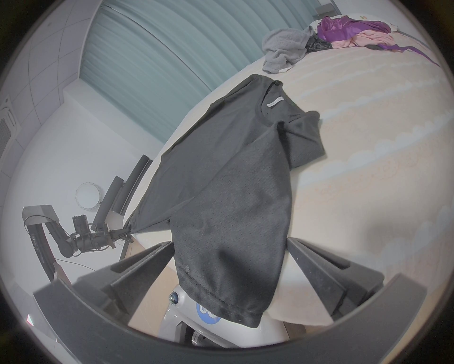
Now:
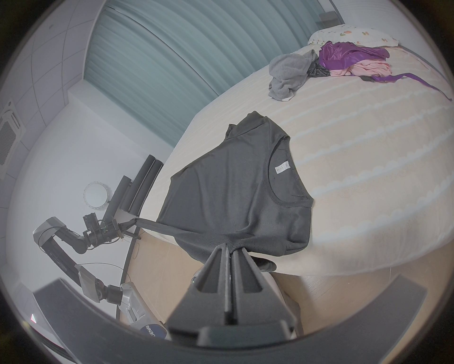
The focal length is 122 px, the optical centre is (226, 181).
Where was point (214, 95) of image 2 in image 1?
[209, 91]
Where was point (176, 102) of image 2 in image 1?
[170, 100]
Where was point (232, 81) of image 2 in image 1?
[227, 77]
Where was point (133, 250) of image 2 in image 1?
[125, 253]
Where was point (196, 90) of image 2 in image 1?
[191, 86]
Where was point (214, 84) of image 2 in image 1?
[209, 82]
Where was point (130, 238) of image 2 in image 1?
[122, 241]
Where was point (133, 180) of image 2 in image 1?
[125, 180]
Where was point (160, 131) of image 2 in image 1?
[155, 130]
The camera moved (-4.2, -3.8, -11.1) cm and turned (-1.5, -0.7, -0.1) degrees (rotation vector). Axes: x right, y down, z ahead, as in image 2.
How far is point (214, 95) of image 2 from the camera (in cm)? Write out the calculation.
Same point in image 1: (209, 91)
Lens distortion: too large to triangulate
Depth ≈ 148.4 cm
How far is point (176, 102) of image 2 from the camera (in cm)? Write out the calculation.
Same point in image 1: (170, 100)
Lens distortion: too large to triangulate
Depth ≈ 167.9 cm
